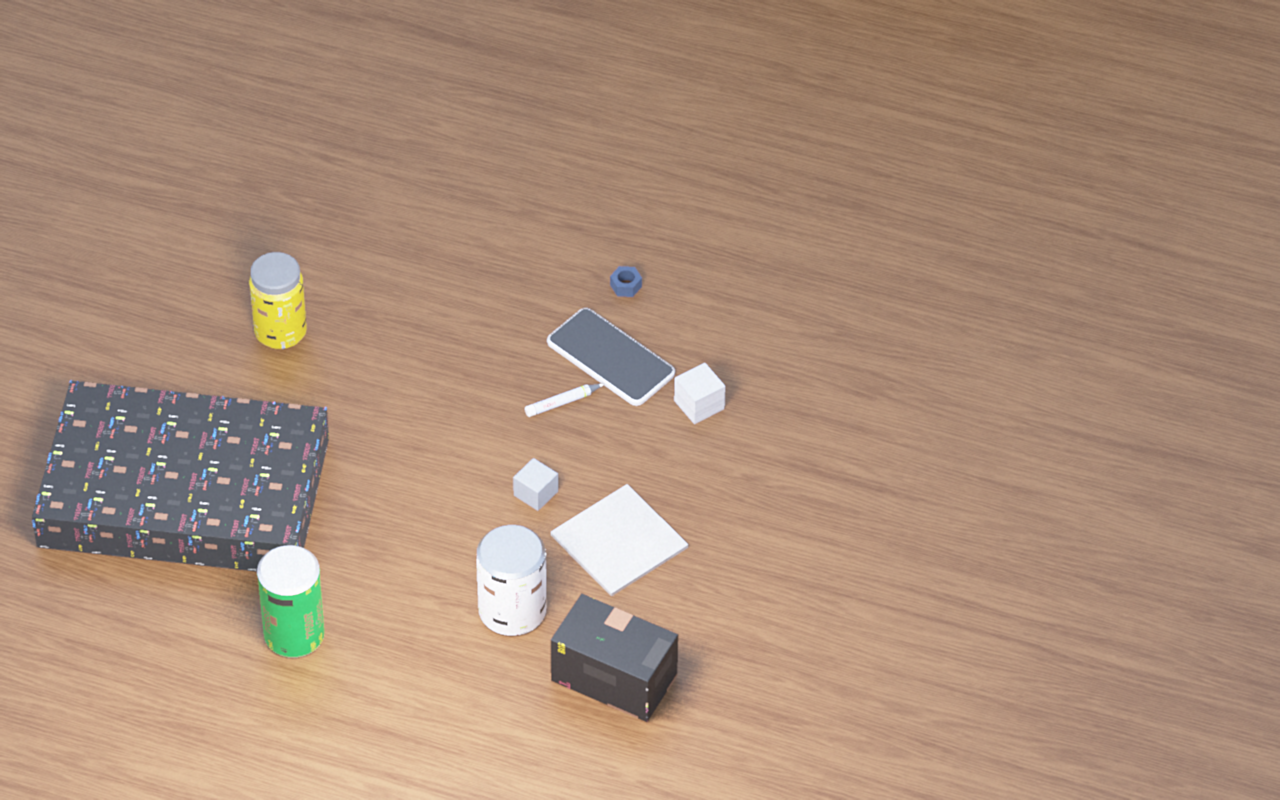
Check: the spot at pixel column 634, row 617 nearer than 1000cm to camera? Answer: Yes.
Check: the box at column 614, row 657 nearer than 660cm to camera? Answer: Yes.
Check: the can at column 291, row 601 nearer than 300cm to camera? Answer: No.
Check: the cube at column 699, row 393 nearer than 190cm to camera? Answer: No.
Check: the spot at pixel column 326, row 753 nearer than 780cm to camera? Answer: Yes.
Check: the spot at pixel column 941, row 791 nearer than 300cm to camera? Answer: No.
How far is the cube at column 699, row 393 from the spot at pixel column 326, row 753? Answer in a sentence. Answer: The distance from the cube at column 699, row 393 to the spot at pixel column 326, row 753 is 62cm.
Tell me how far into the scene the nut at column 627, row 287 sits, measured from the camera. Answer in a sentence. Answer: The distance from the camera to the nut at column 627, row 287 is 493cm.
